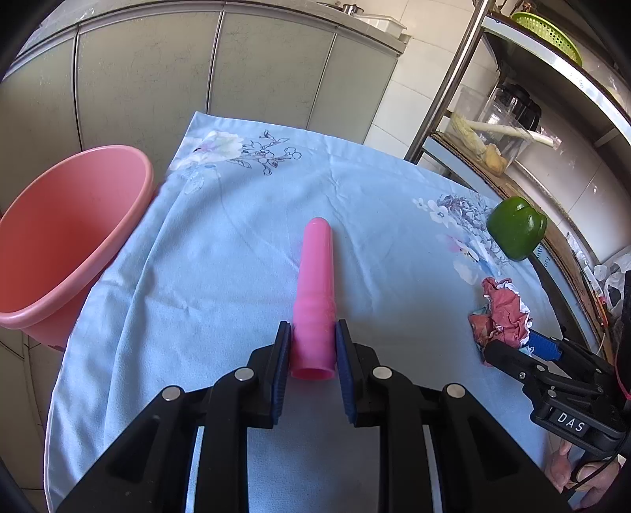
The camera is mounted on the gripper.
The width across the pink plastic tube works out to 2.1 cm.
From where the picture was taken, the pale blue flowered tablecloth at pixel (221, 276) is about 14.3 cm away.
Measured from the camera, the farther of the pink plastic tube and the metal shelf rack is the metal shelf rack.
